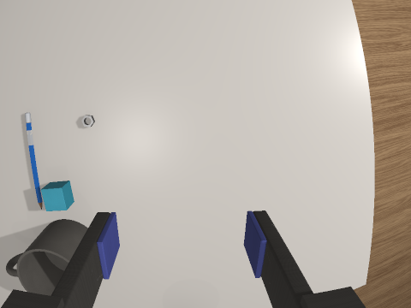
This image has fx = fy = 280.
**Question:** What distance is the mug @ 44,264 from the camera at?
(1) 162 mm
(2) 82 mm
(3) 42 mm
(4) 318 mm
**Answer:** 4

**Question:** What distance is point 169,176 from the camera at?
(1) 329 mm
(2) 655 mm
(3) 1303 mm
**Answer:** 1

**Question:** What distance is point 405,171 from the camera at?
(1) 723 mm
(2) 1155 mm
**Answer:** 2

